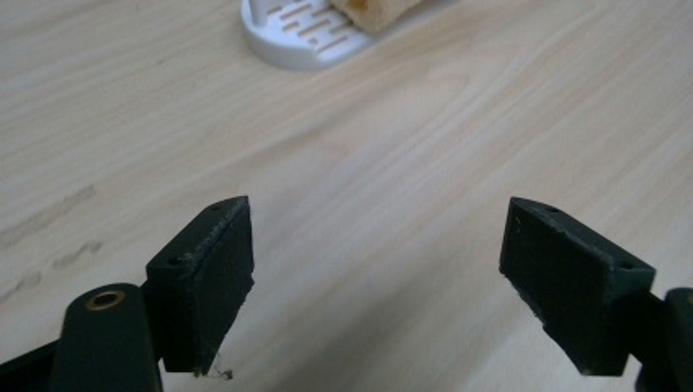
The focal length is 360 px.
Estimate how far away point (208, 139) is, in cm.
16.8
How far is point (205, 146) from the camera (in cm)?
16.6
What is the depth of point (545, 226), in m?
0.082
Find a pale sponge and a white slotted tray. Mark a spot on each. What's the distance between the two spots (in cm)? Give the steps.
Pale sponge: at (378, 18), depth ≈ 19.2 cm
White slotted tray: at (314, 43), depth ≈ 19.7 cm
Offset across the image ≈ 3.7 cm
Depth offset = 19.7 - 19.2 = 0.5 cm
Total distance = sqrt(offset across the image^2 + depth offset^2) = sqrt(3.7^2 + 0.5^2) = 3.7 cm
